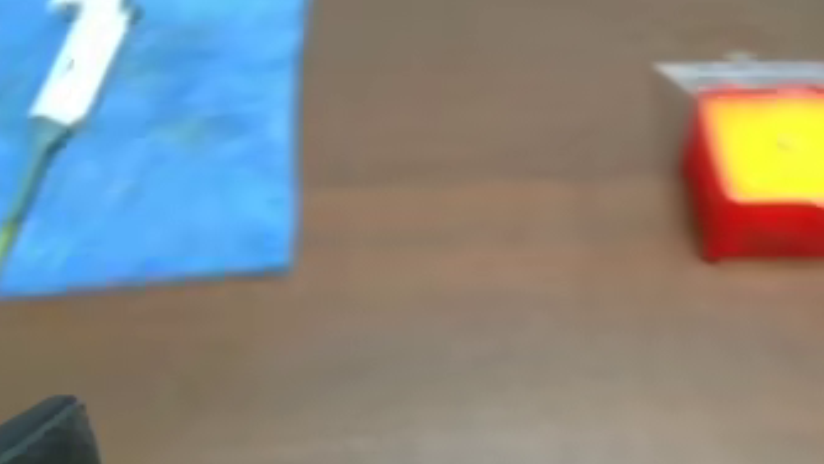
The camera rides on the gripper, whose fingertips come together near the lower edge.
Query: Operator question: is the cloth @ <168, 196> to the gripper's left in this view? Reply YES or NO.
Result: YES
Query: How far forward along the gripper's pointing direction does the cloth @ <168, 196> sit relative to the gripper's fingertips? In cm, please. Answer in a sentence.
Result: Projected onto the approach axis, the distance from the fingertips to the cloth @ <168, 196> comes to 34.9 centimeters.
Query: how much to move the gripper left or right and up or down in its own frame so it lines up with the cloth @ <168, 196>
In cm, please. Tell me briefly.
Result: You'd move 19.5 centimeters left and 17.3 centimeters down.
